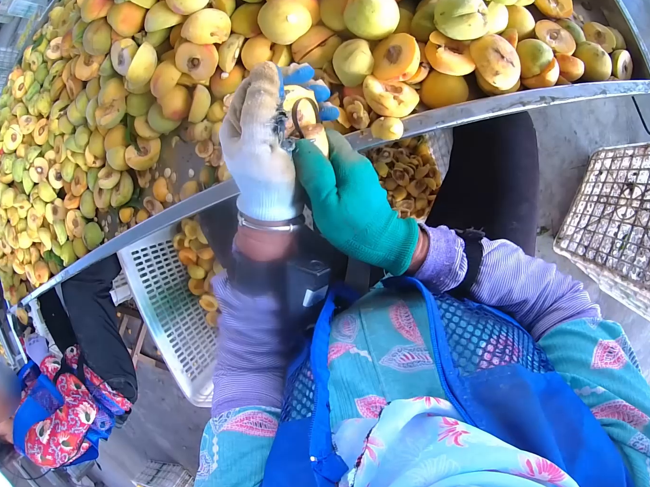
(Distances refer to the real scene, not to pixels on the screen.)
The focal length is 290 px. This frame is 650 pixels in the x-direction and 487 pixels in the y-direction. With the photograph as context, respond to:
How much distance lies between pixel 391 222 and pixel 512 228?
0.219 meters

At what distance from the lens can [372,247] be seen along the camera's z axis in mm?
231

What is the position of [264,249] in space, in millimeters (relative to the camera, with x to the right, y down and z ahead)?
(-52, 5, 247)

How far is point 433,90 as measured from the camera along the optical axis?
0.290 m

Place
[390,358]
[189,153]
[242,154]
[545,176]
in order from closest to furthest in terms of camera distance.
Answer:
[242,154] → [390,358] → [189,153] → [545,176]

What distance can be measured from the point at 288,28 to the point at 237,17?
89 millimetres

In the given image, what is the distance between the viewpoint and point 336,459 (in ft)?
0.445

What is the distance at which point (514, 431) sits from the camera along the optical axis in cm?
11.2

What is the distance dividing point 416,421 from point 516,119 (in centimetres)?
40.9

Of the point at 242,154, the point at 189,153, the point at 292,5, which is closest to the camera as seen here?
the point at 242,154

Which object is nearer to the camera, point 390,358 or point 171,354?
point 390,358

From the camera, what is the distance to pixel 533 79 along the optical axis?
0.804 ft

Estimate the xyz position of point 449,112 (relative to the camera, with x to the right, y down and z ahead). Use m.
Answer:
(0.132, -0.141, 0.271)

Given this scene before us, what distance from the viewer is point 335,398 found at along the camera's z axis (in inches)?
7.96

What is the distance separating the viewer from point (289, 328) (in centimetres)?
26.5

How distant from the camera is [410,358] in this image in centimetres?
20.7

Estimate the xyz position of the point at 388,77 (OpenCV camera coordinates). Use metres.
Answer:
(0.066, -0.179, 0.273)

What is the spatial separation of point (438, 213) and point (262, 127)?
301mm

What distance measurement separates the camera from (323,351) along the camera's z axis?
0.210m

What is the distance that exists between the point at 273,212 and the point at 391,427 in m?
0.170

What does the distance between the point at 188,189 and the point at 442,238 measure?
36.3 centimetres

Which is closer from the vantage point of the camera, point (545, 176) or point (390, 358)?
point (390, 358)
